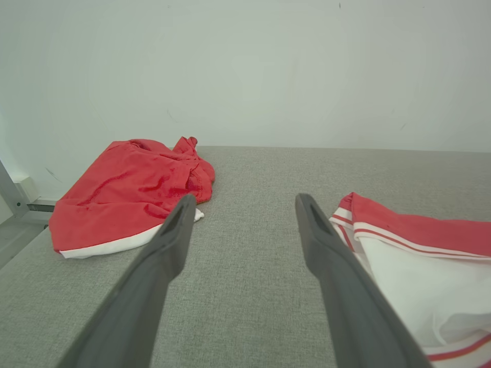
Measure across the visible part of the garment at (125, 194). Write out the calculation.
True size ≈ 24.6 cm
Edges: (53, 246), (195, 146)
Size in the image = sqrt((195 - 53)^2 + (246 - 146)^2) = 174 px
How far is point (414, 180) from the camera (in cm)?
33.7
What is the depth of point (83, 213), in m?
0.28
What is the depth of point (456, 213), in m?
0.27
